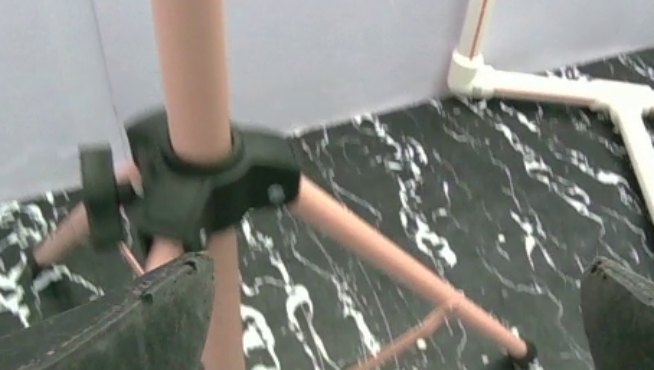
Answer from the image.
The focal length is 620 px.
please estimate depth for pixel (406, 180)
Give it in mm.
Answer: Close to 587 mm.
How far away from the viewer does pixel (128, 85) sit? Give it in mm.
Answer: The depth is 525 mm.
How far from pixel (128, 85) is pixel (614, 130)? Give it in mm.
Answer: Close to 500 mm.
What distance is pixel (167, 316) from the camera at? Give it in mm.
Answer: Approximately 127 mm.
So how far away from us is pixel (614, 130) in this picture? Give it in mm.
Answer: 666 mm.
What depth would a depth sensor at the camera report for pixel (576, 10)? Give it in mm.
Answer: Looks like 704 mm.
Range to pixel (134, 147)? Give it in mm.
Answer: Depth: 224 mm.
